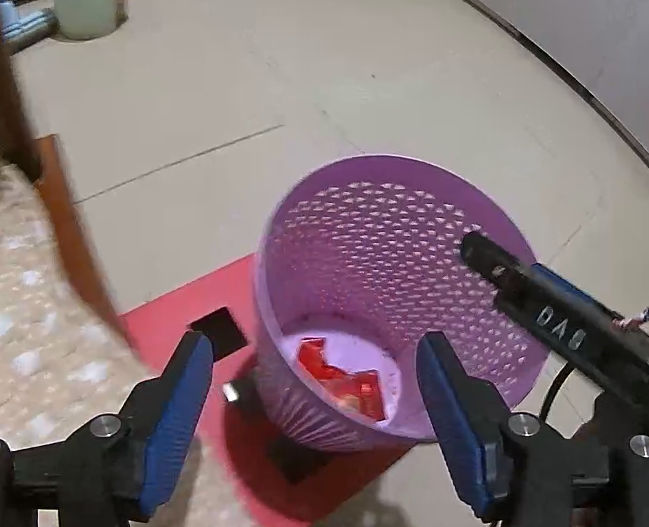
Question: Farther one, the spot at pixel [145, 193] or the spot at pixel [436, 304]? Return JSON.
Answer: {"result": "spot at pixel [145, 193]"}

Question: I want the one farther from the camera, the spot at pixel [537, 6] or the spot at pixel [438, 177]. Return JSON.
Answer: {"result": "spot at pixel [537, 6]"}

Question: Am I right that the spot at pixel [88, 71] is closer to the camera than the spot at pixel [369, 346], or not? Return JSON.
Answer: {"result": false}

